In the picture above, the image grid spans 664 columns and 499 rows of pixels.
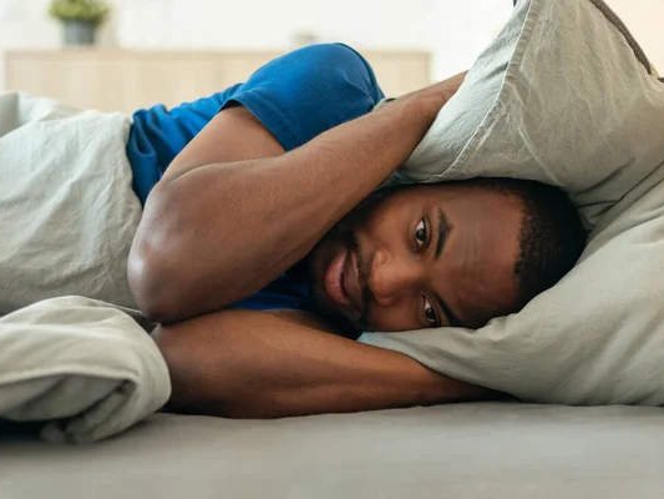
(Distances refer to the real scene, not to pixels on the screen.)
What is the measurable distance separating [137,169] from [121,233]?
0.13 m

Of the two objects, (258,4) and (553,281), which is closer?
(553,281)

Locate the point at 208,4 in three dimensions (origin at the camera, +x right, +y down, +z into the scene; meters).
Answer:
(-0.53, -1.06, 3.46)

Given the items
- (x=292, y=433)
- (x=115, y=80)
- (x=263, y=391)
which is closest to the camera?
(x=292, y=433)

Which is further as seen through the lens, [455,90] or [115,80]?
[115,80]

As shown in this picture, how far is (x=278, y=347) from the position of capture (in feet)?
2.71

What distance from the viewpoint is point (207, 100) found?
49.8 inches

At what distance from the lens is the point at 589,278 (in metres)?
0.84

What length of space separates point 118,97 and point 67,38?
14.6 inches

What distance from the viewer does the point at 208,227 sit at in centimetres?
84

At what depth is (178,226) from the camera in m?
0.85

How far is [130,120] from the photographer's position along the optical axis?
4.08 ft

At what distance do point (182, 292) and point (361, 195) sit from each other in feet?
0.78

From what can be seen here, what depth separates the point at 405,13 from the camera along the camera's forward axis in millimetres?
3570

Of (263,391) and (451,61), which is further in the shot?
(451,61)

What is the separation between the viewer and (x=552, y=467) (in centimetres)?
56

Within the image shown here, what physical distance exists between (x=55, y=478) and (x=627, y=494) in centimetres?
37

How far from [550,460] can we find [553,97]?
435 millimetres

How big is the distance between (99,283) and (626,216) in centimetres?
65

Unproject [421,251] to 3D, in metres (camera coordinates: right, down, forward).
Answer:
(0.10, 0.00, 0.94)

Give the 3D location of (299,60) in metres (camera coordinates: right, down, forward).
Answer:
(-0.05, -0.26, 1.12)

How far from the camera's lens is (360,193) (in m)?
0.92

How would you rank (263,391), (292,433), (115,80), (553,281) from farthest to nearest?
1. (115,80)
2. (553,281)
3. (263,391)
4. (292,433)
